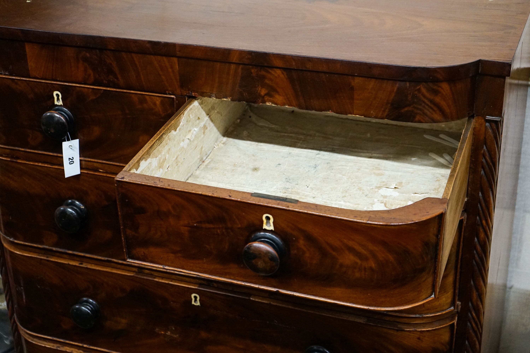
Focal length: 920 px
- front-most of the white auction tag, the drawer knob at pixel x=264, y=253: the drawer knob
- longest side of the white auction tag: 56 millimetres
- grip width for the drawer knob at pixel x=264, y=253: 54 millimetres
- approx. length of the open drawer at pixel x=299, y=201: 453 millimetres
